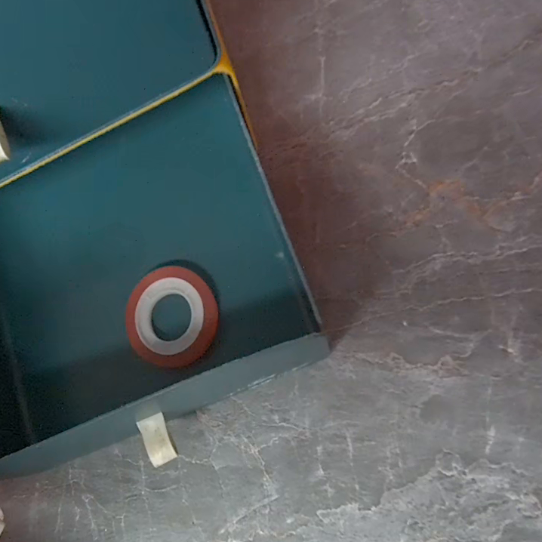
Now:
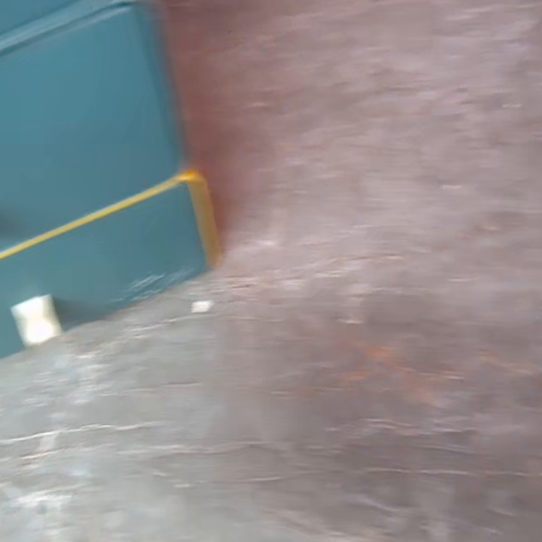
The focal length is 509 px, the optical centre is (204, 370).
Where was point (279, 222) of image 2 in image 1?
[324, 71]
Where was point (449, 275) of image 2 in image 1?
[510, 90]
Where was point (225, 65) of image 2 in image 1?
out of view
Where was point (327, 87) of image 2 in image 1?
out of view
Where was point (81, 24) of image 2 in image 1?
out of view
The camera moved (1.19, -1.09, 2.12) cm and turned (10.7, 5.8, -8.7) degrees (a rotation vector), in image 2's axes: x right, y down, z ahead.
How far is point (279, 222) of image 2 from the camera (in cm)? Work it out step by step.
In image 1: (324, 71)
Lens distortion: small, but non-square pixels can throw off triangulation
Depth ≈ 29.1 cm
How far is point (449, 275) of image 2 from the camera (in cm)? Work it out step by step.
In image 1: (510, 90)
Lens distortion: small, but non-square pixels can throw off triangulation
Depth ≈ 26.4 cm
